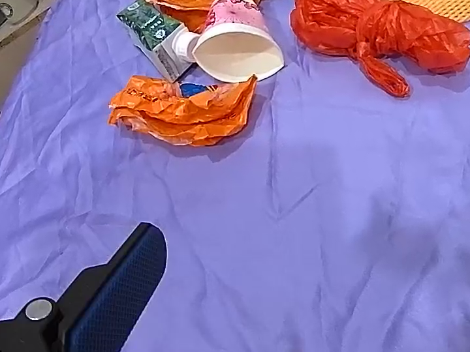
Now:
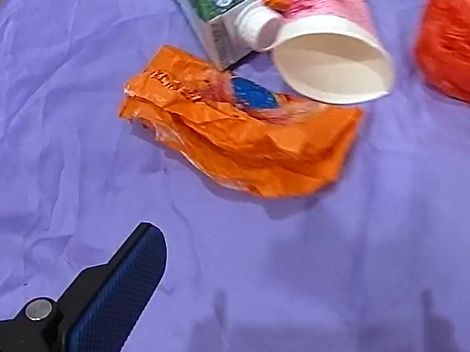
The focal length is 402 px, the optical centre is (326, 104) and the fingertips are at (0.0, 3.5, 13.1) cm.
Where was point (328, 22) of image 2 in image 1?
[223, 27]
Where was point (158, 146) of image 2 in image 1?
[137, 137]
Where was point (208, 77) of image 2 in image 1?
[165, 89]
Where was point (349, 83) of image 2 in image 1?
[257, 67]
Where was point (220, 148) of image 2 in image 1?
[171, 123]
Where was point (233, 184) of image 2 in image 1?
[181, 141]
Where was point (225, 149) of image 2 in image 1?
[174, 122]
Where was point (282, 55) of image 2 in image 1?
[204, 60]
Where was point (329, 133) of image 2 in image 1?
[236, 95]
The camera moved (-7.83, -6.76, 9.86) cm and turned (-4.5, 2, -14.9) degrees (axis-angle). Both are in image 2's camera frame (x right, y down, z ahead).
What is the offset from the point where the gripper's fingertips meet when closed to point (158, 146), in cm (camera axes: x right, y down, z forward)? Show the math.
Match in image 1: (137, 137)
Lens distortion: significant, but it mostly cancels in the depth
Corrected for the turn = (137, 137) rotated by (4.5, -2, 14.9) degrees = (121, 54)
Shift in y = 54 - 146 = -92 px
Pixels from centre = 54 - 104 = -50 px
Depth = (focal length * move down - pixels from centre * move ahead) / shift = (402 * (-6.76) - (-50) * 9.86) / (-92) = (-2717.52 - (-493)) / (-92) = -2224.52 / (-92) = 24.2 cm
Right of the camera ≈ -10.8 cm
Down from the camera ≈ 2.7 cm
From the fingertips = (right, down, depth) - fingertips = (-10.8, 2.7, 24.2) - (0.0, 3.5, 13.1) = (-10.8, -0.8, 11.1) cm
Would the fingertips close on that exact spot? no
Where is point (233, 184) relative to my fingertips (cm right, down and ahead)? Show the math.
Match in image 1: (181, 141)
Lens distortion: small
Corrected for the turn = (181, 141) rotated by (4.5, -2, 14.9) degrees = (165, 69)
Shift in y = 69 - 184 = -115 px
Pixels from centre = 69 - 104 = -35 px
Depth = (focal length * move down - pixels from centre * move ahead) / shift = (402 * (-6.76) - (-35) * 9.86) / (-115) = (-2717.52 - (-345.1)) / (-115) = -2372.42 / (-115) = 20.6 cm
Right of the camera ≈ -5.0 cm
Down from the camera ≈ 4.3 cm
From the fingertips = (right, down, depth) - fingertips = (-5.0, 4.3, 20.6) - (0.0, 3.5, 13.1) = (-5.0, 0.8, 7.5) cm
Would the fingertips close on that exact spot? no
